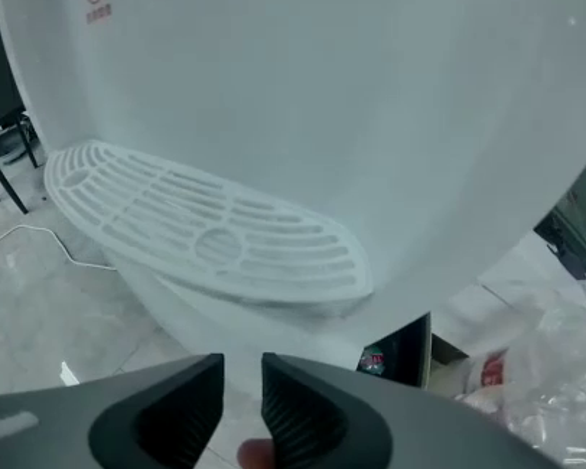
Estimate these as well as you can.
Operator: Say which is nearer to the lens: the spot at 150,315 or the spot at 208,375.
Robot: The spot at 208,375.
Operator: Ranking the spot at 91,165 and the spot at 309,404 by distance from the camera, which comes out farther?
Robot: The spot at 91,165.
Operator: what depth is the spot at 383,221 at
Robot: 0.087 m.
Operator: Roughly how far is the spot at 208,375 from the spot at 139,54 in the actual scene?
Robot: 0.154 m.
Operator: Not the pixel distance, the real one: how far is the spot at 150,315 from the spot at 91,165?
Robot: 0.467 m.
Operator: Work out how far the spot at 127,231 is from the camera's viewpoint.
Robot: 0.079 m.
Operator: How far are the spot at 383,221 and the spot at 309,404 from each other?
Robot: 0.077 m.
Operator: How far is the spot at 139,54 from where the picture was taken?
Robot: 0.067 m.
